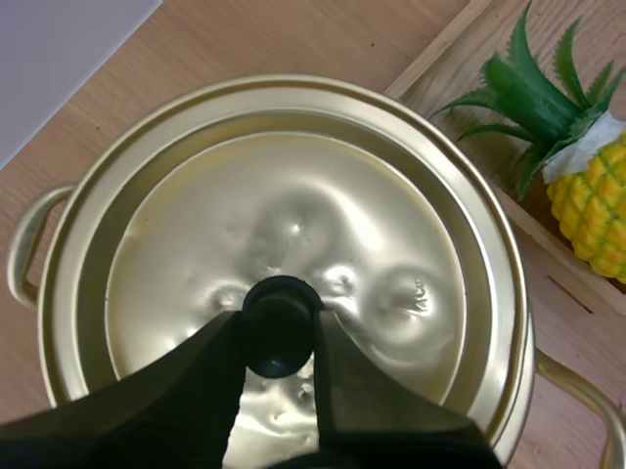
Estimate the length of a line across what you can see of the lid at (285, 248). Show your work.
Actual size: about 16.2 cm
Edges: (59, 228), (520, 269)
Size in the image = sqrt((520 - 59)^2 + (269 - 228)^2) = 463 px
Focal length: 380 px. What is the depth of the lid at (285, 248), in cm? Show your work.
Distance = focal length * actual size / size in the image = 380 * 16.2 / 463 = 13.3 cm
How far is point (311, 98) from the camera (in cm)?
13.4
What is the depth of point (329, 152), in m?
0.14
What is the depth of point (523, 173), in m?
0.17
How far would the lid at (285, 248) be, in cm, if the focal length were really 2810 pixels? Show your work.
Distance = focal length * actual size / size in the image = 2810 * 16.2 / 463 = 98.3 cm
